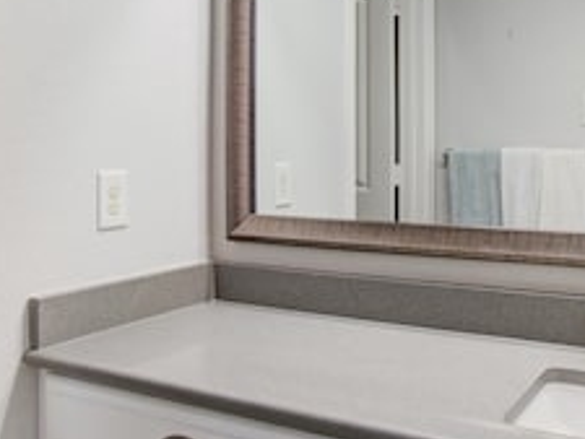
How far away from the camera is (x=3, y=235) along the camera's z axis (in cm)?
142

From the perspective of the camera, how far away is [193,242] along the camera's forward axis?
1.86 meters

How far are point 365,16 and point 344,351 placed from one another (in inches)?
29.8

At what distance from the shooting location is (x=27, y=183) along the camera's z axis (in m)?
1.45

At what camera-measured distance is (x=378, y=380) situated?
1258mm

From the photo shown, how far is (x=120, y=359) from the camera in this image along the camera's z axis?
1.42 m

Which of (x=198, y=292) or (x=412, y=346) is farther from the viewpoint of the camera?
(x=198, y=292)

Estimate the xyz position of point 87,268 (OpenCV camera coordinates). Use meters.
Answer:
(-0.41, 0.09, 1.59)

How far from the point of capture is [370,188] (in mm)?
1677

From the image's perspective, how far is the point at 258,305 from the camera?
1.82 meters

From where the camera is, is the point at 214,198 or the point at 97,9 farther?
the point at 214,198

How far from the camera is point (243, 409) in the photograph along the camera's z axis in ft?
3.92

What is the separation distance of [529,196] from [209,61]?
2.83ft

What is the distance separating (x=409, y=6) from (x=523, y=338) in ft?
2.47

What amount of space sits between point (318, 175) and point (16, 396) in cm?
76

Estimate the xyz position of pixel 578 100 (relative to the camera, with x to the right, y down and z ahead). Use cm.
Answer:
(58, -24, 142)

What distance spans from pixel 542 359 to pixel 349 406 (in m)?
0.41

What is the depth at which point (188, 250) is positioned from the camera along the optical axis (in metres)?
1.85

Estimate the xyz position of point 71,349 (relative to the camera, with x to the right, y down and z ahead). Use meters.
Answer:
(-0.41, 0.24, 1.49)

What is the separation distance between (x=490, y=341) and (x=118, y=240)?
809 mm
